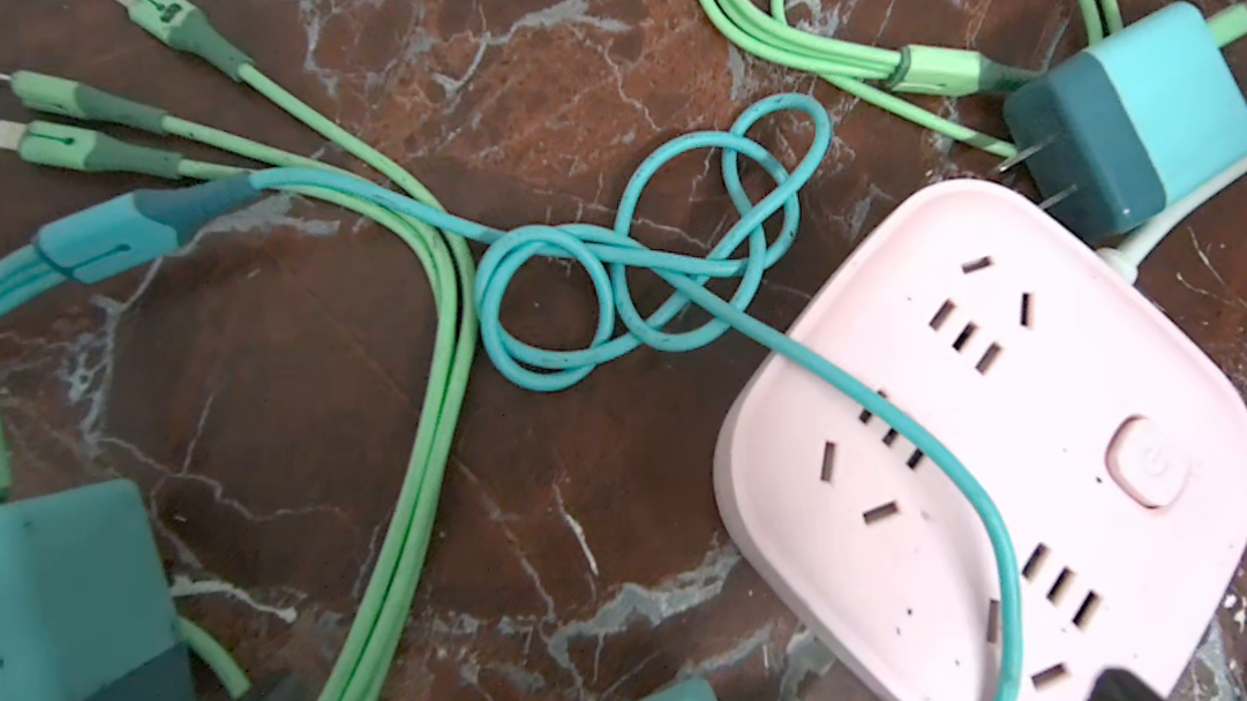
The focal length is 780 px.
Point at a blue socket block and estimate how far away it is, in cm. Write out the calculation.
Position in the image: (1132, 121)
Edge pixels: (1089, 48), (1174, 201)
Apparent size = sqrt((1174 - 1089)**2 + (201 - 48)**2) = 175 px
Actual size ~ 4.0 cm
Distance = focal length * actual size / apparent size = 780 * 4.0 / 175 = 17.8 cm
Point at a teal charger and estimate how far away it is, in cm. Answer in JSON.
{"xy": [16, 664], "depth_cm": 11.7}
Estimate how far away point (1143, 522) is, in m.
0.159
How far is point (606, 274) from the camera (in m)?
0.182
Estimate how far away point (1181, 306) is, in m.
0.208
